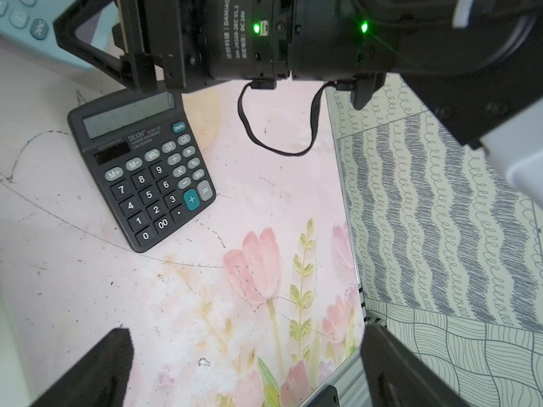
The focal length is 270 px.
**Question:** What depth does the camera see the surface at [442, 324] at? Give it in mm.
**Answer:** 554 millimeters.

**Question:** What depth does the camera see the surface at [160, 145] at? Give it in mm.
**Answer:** 285 millimeters.

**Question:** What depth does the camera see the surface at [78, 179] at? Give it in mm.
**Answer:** 248 millimeters.

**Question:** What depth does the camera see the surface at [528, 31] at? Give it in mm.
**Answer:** 102 millimeters.

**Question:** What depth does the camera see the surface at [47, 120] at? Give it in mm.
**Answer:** 233 millimeters.

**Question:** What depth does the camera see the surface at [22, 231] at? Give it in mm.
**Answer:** 215 millimeters.

